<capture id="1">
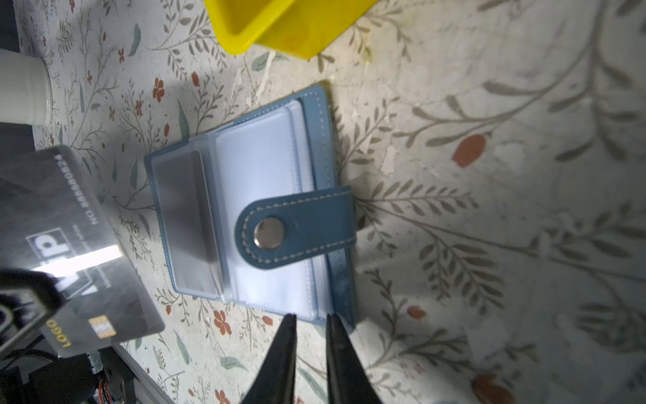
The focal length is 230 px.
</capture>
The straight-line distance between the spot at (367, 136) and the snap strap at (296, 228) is 46 mm.
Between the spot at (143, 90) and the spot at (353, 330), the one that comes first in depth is the spot at (353, 330).
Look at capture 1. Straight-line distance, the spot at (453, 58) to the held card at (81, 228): 153 mm.
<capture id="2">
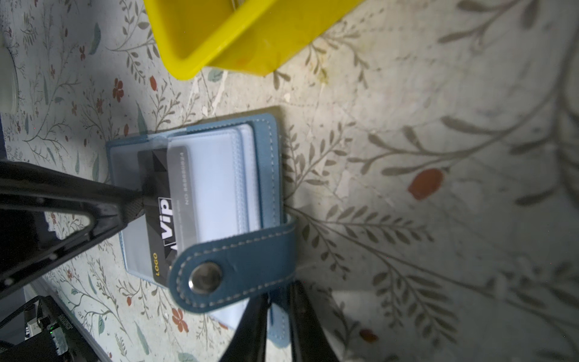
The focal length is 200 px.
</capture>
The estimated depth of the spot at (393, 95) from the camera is 68 mm.
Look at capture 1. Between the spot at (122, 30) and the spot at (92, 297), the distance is 206 mm.
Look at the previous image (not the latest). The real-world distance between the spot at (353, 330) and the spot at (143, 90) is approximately 224 mm.
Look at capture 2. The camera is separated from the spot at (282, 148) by 91 mm.
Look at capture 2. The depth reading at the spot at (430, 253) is 68 mm.
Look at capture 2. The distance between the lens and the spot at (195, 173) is 104 mm.
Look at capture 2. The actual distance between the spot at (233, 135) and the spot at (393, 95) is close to 63 mm.
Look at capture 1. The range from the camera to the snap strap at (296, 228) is 76 mm.
